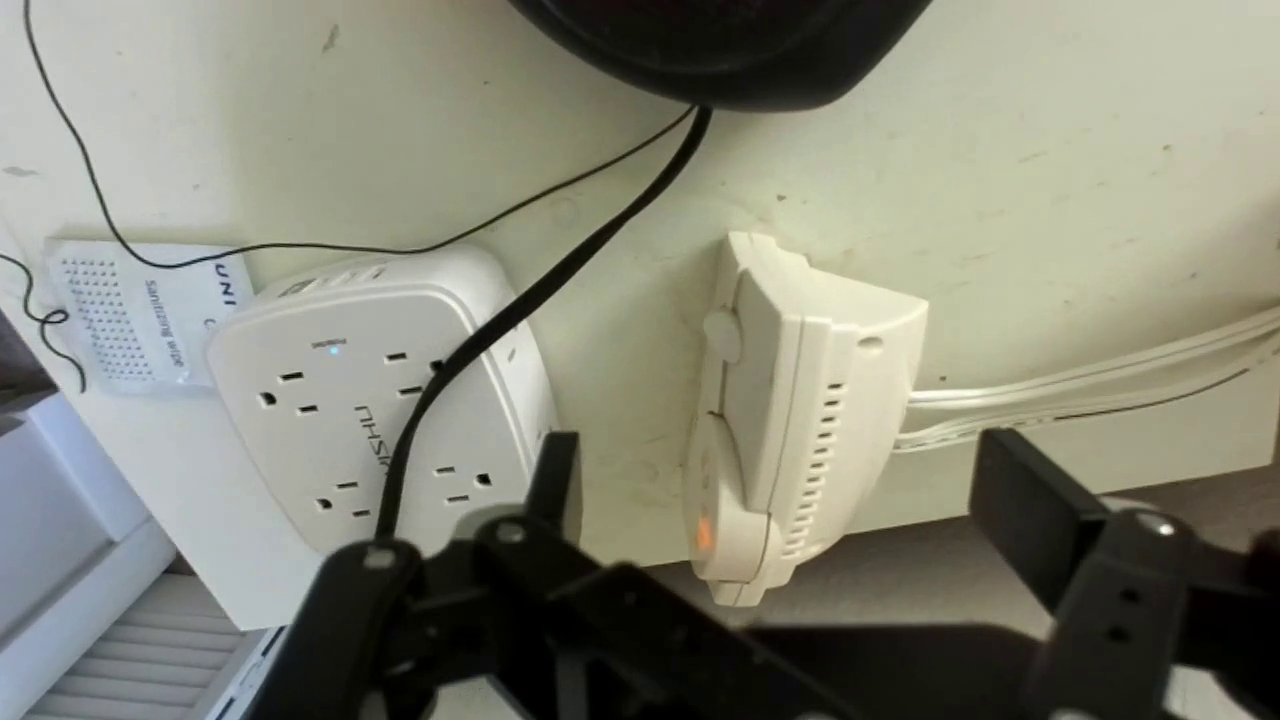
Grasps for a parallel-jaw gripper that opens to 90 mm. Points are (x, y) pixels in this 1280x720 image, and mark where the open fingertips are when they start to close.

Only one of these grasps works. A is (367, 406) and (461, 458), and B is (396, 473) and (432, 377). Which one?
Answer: A

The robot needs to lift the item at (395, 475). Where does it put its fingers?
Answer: [[377, 408], [449, 443]]

